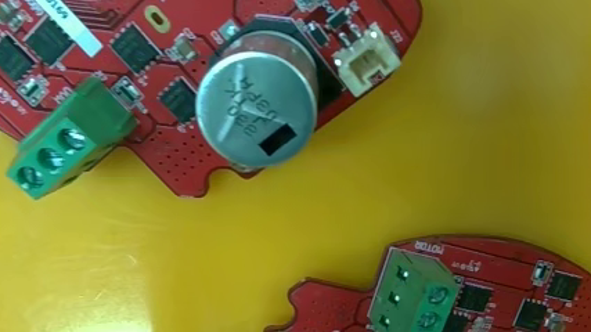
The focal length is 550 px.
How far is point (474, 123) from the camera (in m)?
0.099
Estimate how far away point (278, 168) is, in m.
0.101
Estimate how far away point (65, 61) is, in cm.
8.7
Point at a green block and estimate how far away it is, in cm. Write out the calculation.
Location: (92, 123)
Edge pixels: (21, 189), (115, 99)
Size in the image = sqrt((115 - 21)^2 + (189 - 99)^2) = 130 px
Actual size: about 2.0 cm
Distance from the camera = focal length * actual size / size in the image = 550 * 2.0 / 130 = 8.5 cm
